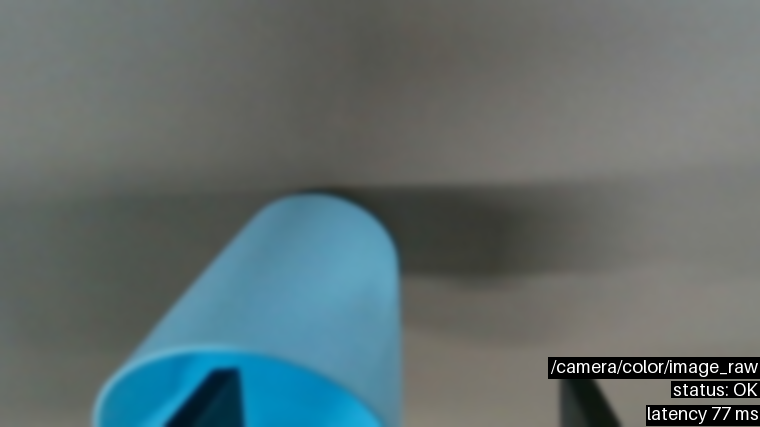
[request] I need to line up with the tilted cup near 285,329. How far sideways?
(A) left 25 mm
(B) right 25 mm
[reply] A
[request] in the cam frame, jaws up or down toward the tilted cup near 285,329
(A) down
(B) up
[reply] B
